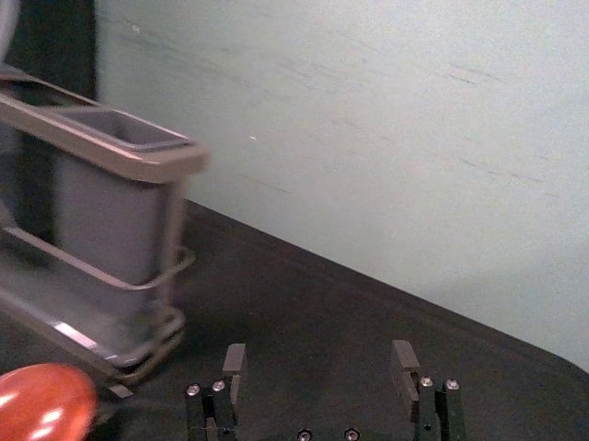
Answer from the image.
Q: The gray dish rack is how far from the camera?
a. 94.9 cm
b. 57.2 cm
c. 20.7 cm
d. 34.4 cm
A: c
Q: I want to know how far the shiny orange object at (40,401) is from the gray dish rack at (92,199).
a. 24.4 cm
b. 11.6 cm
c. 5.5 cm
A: b
